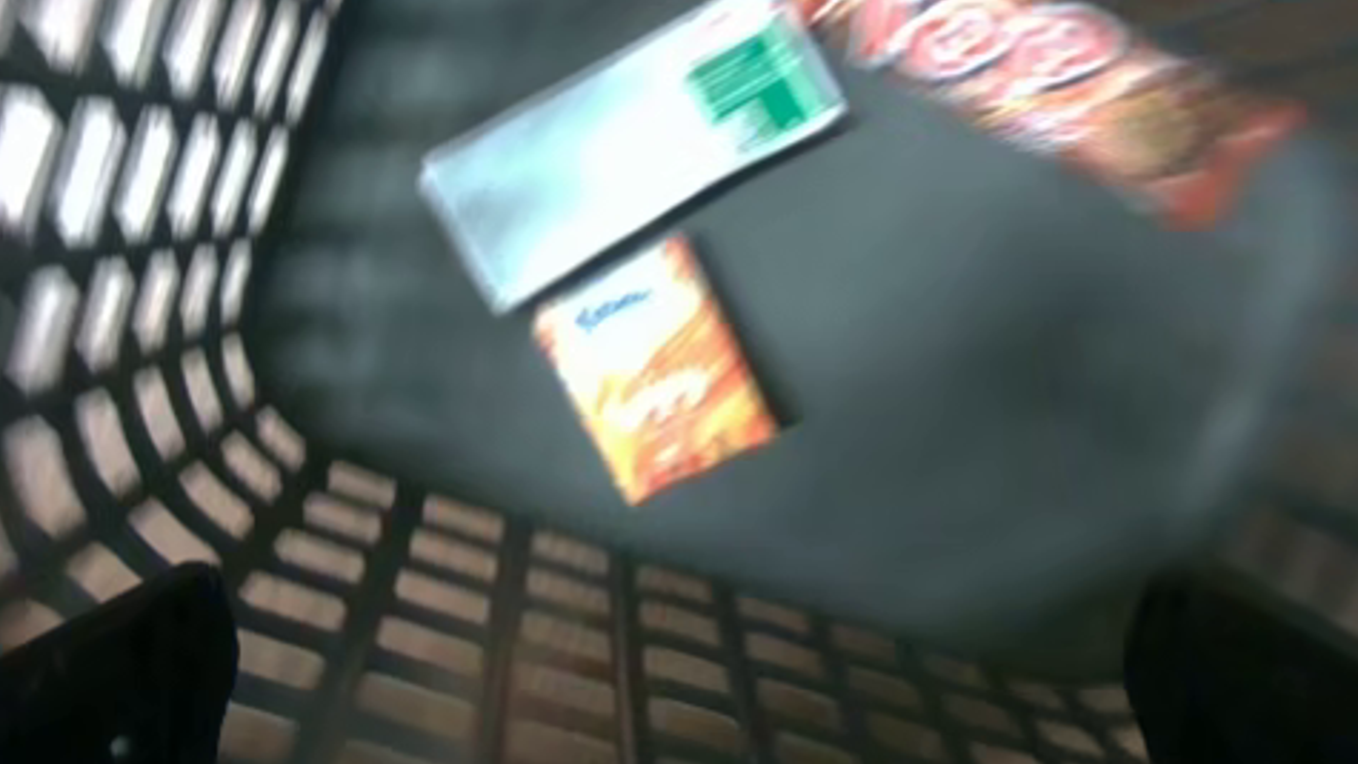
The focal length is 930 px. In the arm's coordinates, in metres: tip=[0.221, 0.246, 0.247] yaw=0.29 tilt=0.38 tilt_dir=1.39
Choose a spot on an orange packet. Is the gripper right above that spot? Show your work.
Orange packet: at (638, 341)
Where the gripper would land: (558, 316)
Gap right in the image ≈ 0.026 m
Gap up in the image ≈ -0.009 m
Image right, in the arm's axes = (cos(yaw), sin(yaw)) = (cos(0.29), sin(0.29)) = (0.958, 0.286)
Image up, in the arm's axes = (-sin(yaw), cos(yaw)) = (-0.286, 0.958)
Move = gap right × image right + gap up × image up = 0.026 × (0.958, 0.286) + (-0.009) × (-0.286, 0.958) = (0.027, -0.001) m
Target = tip + move = (0.221, 0.246) + (0.027, -0.001) = (0.248, 0.245) m
Distance to move = √(0.027² + (-0.001)²) = 0.027 m
Lined up (within 0.02 m)? 0.027 ≥ 0.02, so no
